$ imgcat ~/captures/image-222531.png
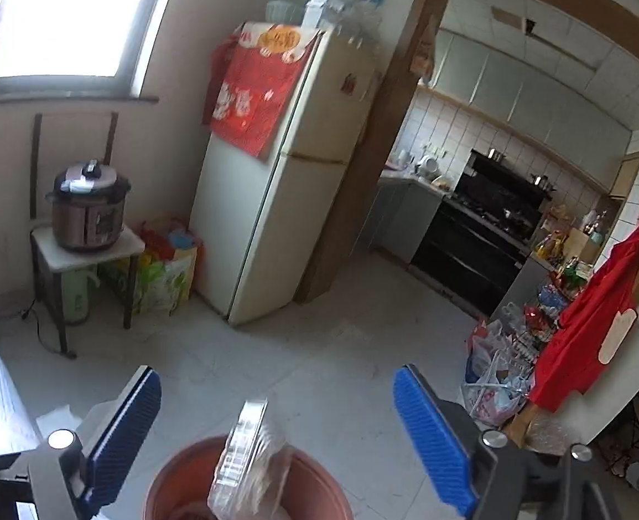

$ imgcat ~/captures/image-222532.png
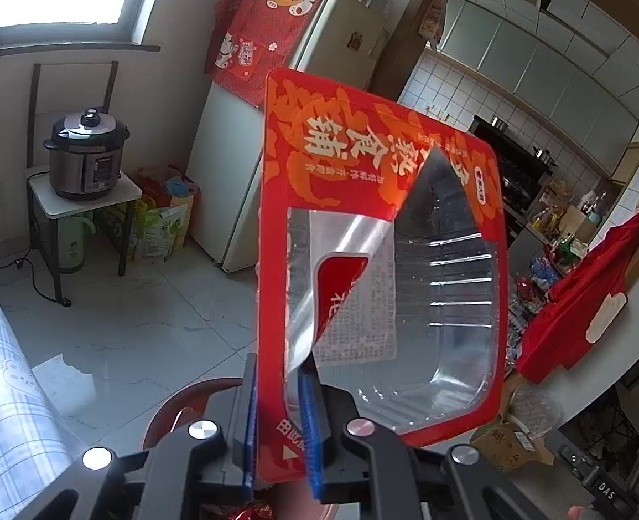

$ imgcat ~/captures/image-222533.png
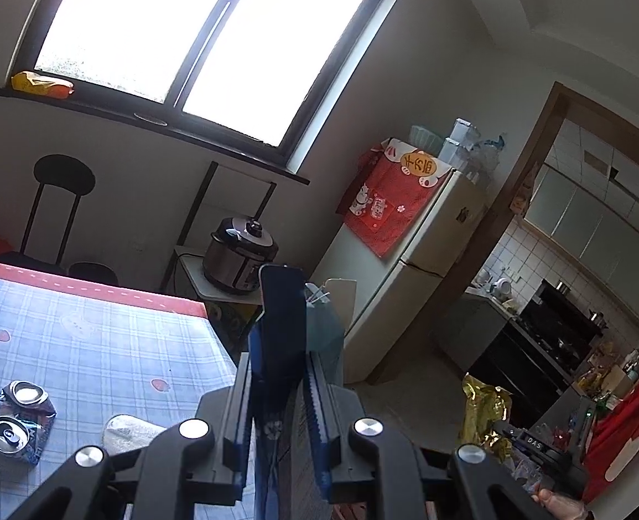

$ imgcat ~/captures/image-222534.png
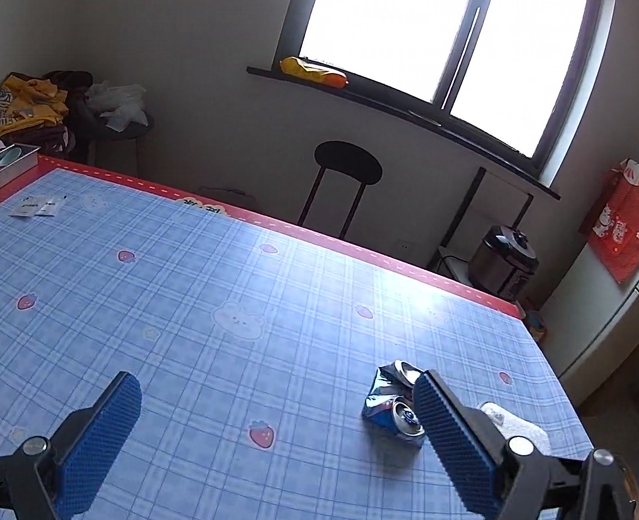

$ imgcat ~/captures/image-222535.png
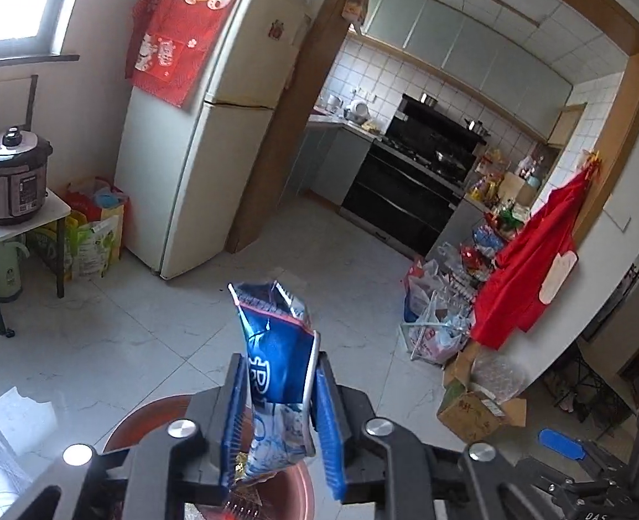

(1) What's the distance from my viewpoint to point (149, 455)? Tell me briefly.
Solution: I'd say 0.2 feet.
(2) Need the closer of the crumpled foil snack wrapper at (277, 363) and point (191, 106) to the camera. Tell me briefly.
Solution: That's the crumpled foil snack wrapper at (277, 363).
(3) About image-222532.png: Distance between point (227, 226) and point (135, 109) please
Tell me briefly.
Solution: Best guess: 2.3 feet.
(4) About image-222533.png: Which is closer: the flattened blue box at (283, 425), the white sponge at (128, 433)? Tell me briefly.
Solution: the flattened blue box
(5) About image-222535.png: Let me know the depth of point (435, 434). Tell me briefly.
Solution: 4.8 feet or so.
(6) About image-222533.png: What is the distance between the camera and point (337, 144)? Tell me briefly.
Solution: The camera is 5.8 feet from point (337, 144).
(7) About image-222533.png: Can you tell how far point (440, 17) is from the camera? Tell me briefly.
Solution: Its depth is about 5.3 feet.
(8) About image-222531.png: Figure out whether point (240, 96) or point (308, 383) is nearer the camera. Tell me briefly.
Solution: Point (240, 96) is in front.
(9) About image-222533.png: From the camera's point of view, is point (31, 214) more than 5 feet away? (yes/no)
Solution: no
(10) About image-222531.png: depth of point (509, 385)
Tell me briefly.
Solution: The depth is 5.4 feet.
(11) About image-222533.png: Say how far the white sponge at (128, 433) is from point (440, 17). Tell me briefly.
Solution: About 7.7 feet.
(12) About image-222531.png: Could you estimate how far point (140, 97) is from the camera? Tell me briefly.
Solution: I'd say 3.9 feet.
